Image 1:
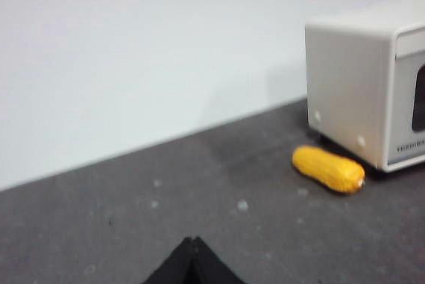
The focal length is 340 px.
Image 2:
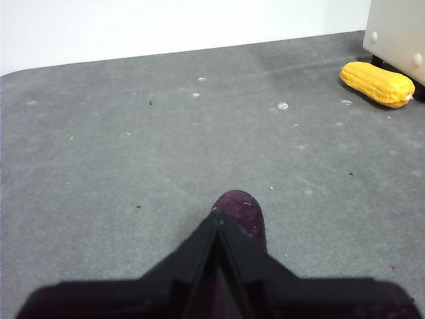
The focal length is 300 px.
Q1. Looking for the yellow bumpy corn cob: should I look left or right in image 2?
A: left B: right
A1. B

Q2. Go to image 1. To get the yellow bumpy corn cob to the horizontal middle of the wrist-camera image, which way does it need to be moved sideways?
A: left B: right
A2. A

